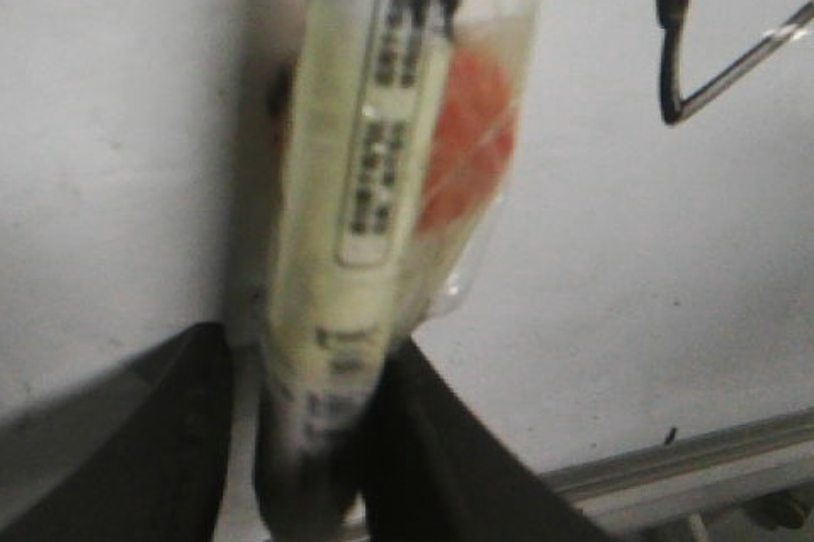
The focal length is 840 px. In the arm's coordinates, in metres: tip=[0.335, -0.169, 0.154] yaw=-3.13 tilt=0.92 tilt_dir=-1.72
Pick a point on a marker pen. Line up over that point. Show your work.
Marker pen: at (384, 148)
Where the gripper would land: (295, 387)
Offset right in the image ≈ -0.003 m
Offset up in the image ≈ 0.012 m
Image right, in the arm's axes = (cos(yaw), sin(yaw)) = (cos(-3.13), sin(-3.13)) = (-1.000, -0.012)
Image up, in the arm's axes = (-sin(yaw), cos(yaw)) = (0.012, -1.000)
Move = offset right × image right + offset up × image up = -0.003 × (-1.000, -0.012) + 0.012 × (0.012, -1.000) = (0.003, -0.012) m
Target = tip + move = (0.335, -0.169) + (0.003, -0.012) = (0.338, -0.181) m
Length of the move = √(0.003² + (-0.012)²) = 0.012 m
Lined up before moving (within 0.02 m)? 0.012 < 0.02, so yes
